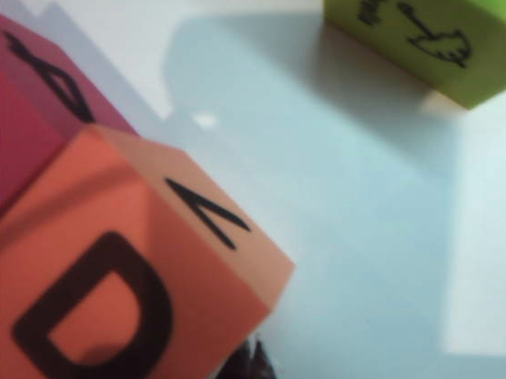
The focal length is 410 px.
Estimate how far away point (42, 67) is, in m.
0.103
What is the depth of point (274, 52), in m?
0.129
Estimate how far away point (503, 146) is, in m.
0.123
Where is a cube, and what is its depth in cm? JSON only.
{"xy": [472, 34], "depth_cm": 8.6}
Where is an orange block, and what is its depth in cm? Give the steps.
Pixel: (136, 274)
Edge pixels: (18, 201), (204, 377)
Span in pixels = sqrt((204 - 18)**2 + (377 - 201)**2) = 256 px
Physical span ~ 4.9 cm
Distance = focal length * physical span / span in pixels = 410 * 4.9 / 256 = 7.8 cm
